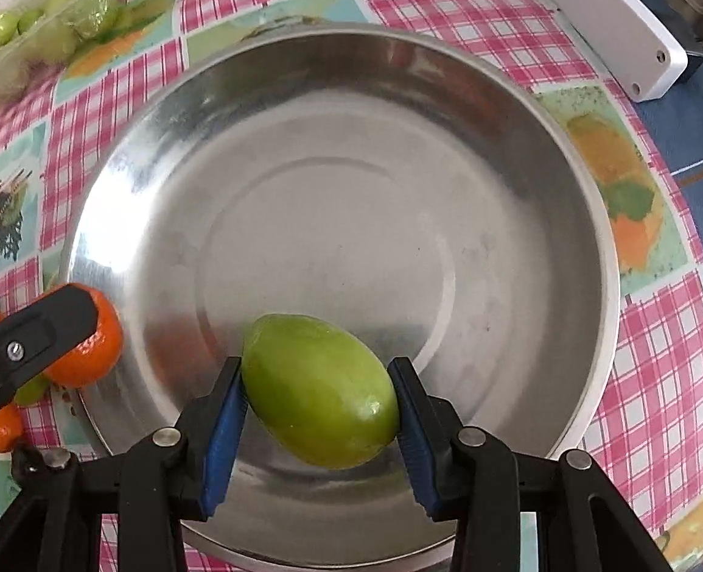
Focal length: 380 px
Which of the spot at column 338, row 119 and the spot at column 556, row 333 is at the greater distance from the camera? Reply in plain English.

Out of the spot at column 338, row 119 and the spot at column 556, row 333, the one further from the camera is the spot at column 338, row 119.

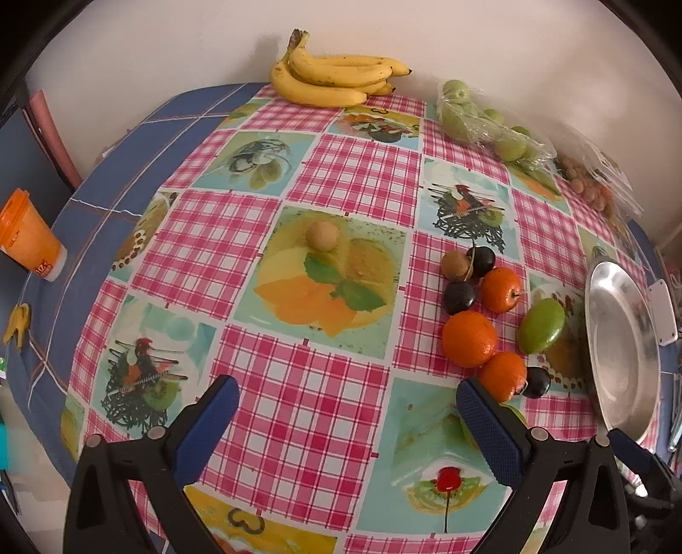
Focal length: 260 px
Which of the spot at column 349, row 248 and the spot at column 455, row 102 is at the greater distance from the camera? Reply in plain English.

Out of the spot at column 349, row 248 and the spot at column 455, row 102, the one further from the camera is the spot at column 455, row 102.

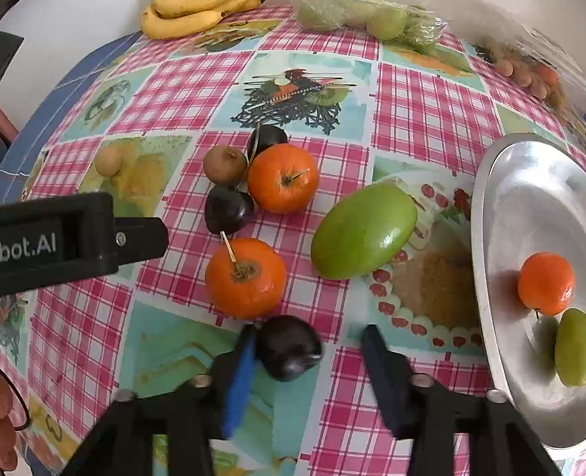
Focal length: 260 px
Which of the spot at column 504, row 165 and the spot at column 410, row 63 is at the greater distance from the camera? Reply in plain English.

Out of the spot at column 504, row 165 and the spot at column 410, row 63, the one further from the camera is the spot at column 410, row 63.

